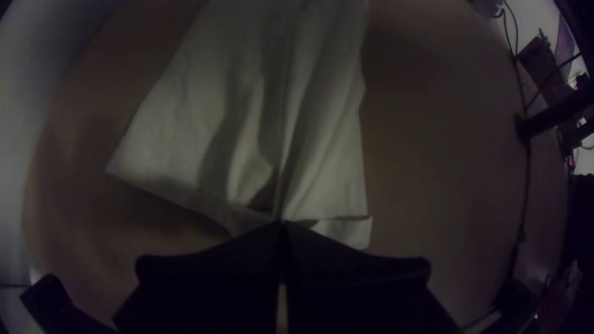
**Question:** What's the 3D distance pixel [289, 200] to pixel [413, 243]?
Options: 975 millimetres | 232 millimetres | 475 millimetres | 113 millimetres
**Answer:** 113 millimetres

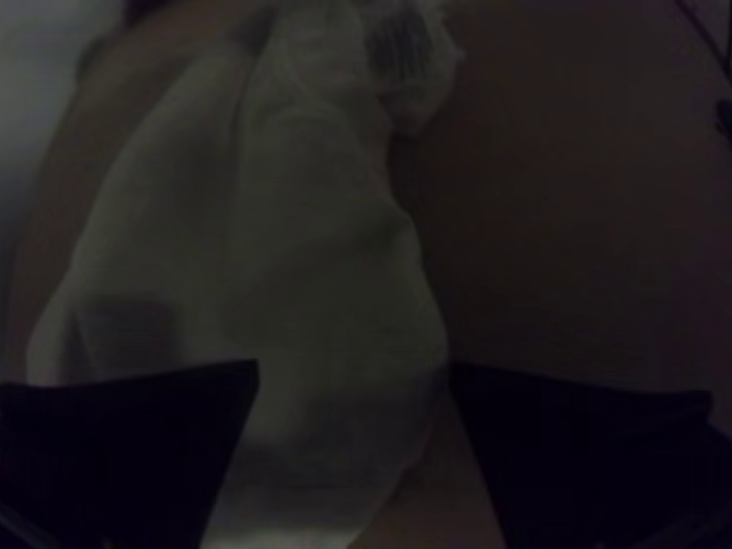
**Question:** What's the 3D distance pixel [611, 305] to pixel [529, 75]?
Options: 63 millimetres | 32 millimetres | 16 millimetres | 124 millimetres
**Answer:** 124 millimetres

